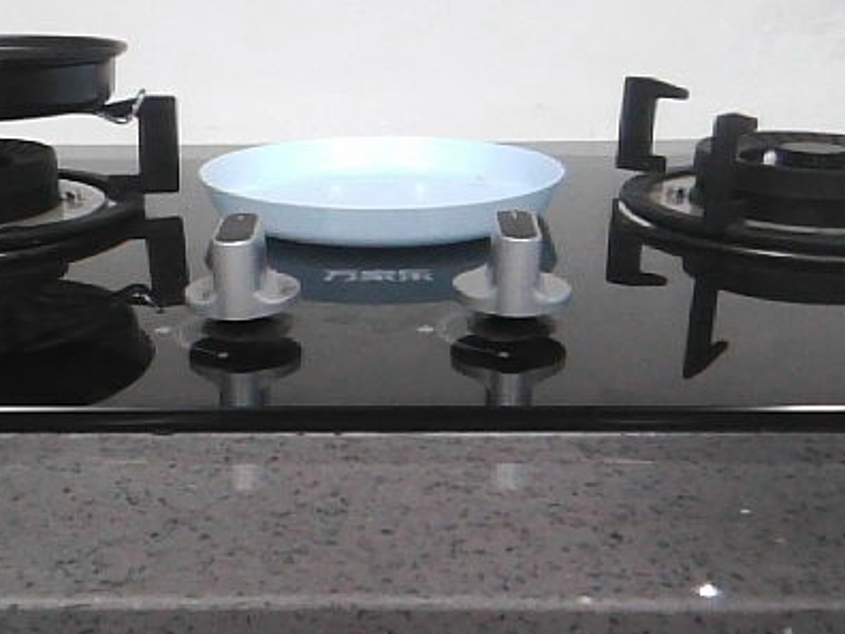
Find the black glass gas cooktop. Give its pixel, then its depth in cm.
(376, 340), 84.8 cm
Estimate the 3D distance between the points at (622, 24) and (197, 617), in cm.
65.7
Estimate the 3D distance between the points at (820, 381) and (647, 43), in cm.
30.7
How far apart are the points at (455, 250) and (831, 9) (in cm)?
46.1
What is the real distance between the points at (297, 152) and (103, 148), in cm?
24.9
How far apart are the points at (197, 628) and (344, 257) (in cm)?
26.4
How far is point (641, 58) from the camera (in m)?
0.762
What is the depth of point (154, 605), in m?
0.235
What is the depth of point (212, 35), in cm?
76.4
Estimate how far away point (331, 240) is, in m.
0.464
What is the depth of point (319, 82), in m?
0.772
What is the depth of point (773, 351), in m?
0.842
